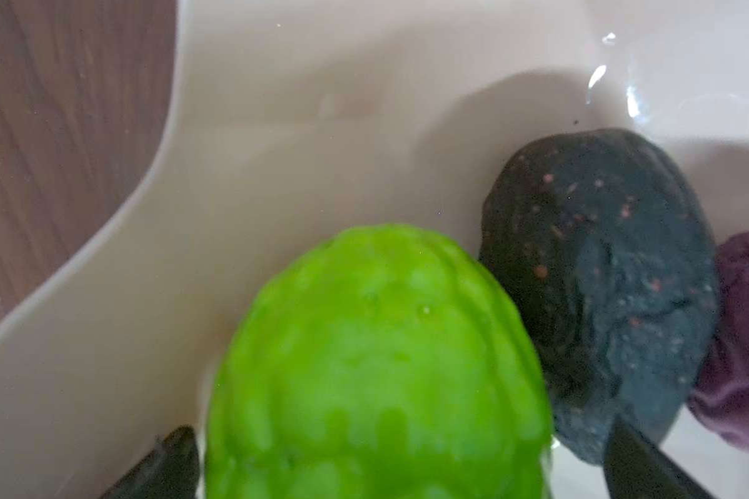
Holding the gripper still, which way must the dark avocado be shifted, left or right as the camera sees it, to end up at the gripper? left
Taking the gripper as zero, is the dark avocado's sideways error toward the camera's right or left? right
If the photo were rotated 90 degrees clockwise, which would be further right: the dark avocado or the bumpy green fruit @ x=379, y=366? the dark avocado
